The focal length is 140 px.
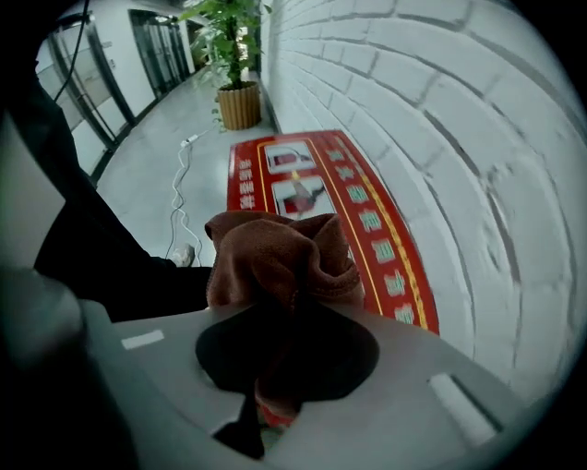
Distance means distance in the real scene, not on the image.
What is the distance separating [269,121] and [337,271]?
1527 mm

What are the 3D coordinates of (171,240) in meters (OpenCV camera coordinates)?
(-0.728, 0.035, 0.677)

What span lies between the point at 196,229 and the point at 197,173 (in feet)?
1.539

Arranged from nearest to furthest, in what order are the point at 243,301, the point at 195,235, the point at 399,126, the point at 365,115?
the point at 243,301 → the point at 399,126 → the point at 365,115 → the point at 195,235

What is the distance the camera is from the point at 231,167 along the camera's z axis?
0.538 ft

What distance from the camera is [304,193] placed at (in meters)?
0.145

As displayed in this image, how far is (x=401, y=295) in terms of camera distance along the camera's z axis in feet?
0.341

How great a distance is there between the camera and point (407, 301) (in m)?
0.101

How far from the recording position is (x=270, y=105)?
1.030 meters

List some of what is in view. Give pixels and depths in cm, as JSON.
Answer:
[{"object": "bunched brown cloth", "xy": [280, 259], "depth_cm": 9.9}, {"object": "red fire extinguisher box", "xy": [367, 222], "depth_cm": 13.1}]

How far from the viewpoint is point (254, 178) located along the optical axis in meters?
0.155

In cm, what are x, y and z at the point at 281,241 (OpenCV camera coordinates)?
(-0.9, 0.5, 10.1)

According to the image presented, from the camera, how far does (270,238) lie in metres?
0.101

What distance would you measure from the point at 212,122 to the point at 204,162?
700mm

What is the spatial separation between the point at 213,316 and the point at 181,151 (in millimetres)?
1523

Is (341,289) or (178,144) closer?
(341,289)

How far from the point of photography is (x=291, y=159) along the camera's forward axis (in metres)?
0.166

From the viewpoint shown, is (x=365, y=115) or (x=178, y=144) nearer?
(x=365, y=115)
